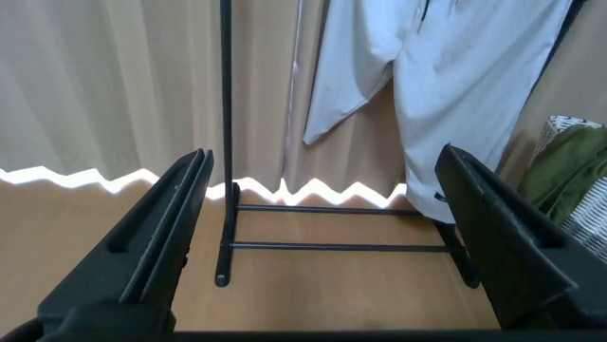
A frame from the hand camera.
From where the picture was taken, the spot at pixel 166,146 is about ninety-six centimetres away.
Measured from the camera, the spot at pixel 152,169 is one hundred two centimetres away.
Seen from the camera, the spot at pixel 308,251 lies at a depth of ninety-one centimetres.
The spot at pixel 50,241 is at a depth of eighty-five centimetres.
